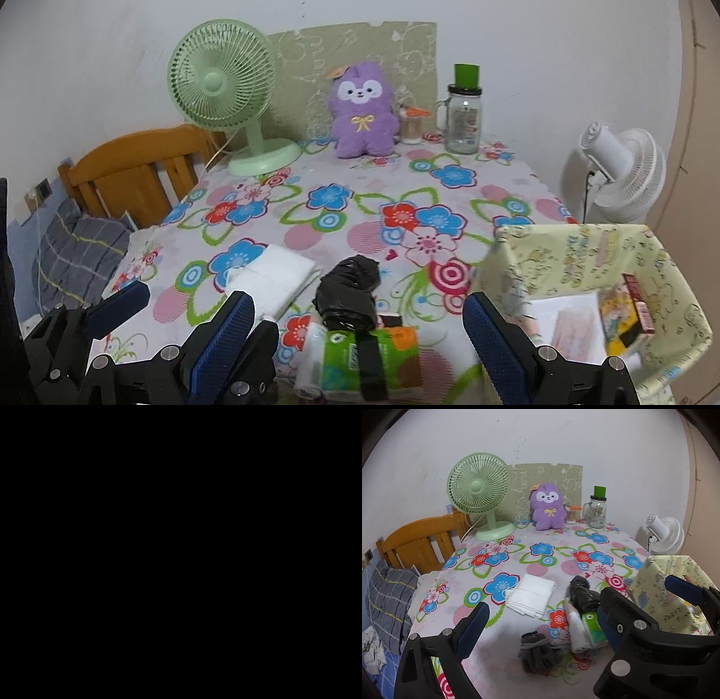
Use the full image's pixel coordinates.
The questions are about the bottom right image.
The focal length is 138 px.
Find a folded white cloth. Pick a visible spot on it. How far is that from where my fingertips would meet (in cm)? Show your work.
Where the fingertips would meet: pixel (542, 601), depth ≈ 13.1 cm
Folded white cloth: pixel (532, 595), depth ≈ 23.4 cm
Forward = object depth - fingertip depth = 23.4 - 13.1 = 10.3 cm
Right of the fingertips ≈ -1.7 cm
Down from the fingertips ≈ 1.8 cm
Distance = √(forward² + right² + down²) = √(10.3² + (-1.7)² + 1.8²) = 10.6 cm
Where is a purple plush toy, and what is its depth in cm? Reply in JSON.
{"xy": [548, 507], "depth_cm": 50.5}
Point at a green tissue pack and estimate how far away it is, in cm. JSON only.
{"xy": [590, 626], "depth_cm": 17.2}
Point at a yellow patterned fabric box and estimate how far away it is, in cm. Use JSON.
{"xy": [655, 591], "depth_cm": 16.7}
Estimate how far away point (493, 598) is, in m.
0.261
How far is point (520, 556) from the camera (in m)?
0.383
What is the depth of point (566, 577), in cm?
30.9
